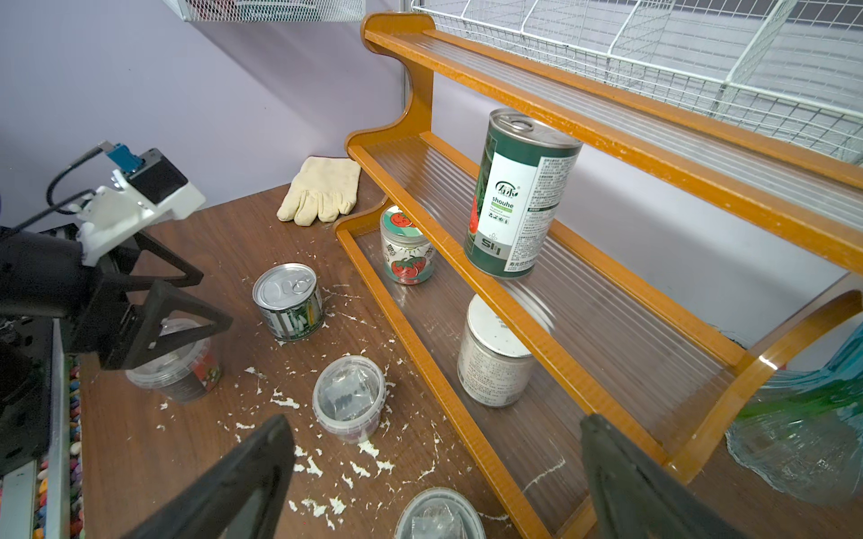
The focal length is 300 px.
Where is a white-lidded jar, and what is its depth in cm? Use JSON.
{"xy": [349, 395], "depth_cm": 29.8}
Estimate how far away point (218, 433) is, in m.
0.32
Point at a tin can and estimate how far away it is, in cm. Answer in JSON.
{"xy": [528, 154], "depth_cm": 21.1}
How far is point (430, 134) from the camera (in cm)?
50.0
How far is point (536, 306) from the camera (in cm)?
27.3
